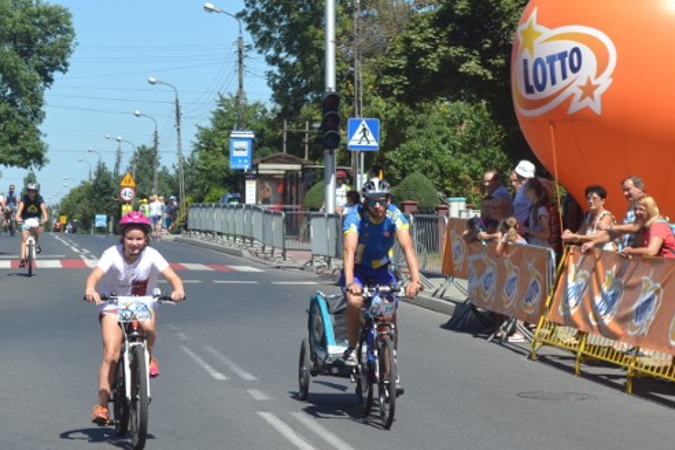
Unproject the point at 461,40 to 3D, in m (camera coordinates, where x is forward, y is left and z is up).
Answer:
(33.92, -2.67, 3.97)

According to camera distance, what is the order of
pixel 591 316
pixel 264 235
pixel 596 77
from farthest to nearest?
1. pixel 264 235
2. pixel 596 77
3. pixel 591 316

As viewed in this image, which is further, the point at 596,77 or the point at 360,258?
the point at 596,77

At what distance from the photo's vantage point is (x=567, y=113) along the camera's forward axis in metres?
19.9

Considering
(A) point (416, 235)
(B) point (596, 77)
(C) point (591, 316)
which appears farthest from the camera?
(A) point (416, 235)

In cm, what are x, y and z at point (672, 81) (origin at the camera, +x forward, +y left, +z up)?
(1900, -401, 172)

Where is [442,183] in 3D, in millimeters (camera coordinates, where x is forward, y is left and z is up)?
(59980, -3991, 1594)

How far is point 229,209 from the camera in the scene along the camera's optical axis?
4905 centimetres

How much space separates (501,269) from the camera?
65.8 feet

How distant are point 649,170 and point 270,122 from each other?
2374 inches

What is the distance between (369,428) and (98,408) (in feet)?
6.92

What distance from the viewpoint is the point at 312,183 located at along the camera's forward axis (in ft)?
216

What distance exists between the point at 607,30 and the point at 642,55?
0.61m

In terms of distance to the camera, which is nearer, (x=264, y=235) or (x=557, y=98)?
(x=557, y=98)

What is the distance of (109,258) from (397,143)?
2005 inches

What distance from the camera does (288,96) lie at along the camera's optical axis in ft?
225

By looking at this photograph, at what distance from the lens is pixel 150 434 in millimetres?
10949

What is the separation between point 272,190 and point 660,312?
52.6 meters

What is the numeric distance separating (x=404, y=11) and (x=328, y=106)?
28.1 meters

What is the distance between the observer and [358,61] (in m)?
39.7

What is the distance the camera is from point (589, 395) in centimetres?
1422

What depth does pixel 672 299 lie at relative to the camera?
1441 cm

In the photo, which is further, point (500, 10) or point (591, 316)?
point (500, 10)
